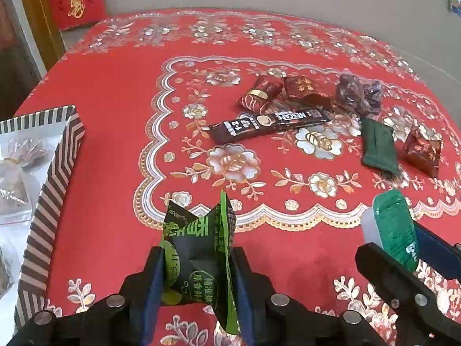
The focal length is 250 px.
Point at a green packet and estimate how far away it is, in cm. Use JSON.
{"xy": [196, 244], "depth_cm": 10.3}
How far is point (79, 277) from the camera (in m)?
0.166
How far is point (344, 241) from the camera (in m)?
0.177
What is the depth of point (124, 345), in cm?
6.3
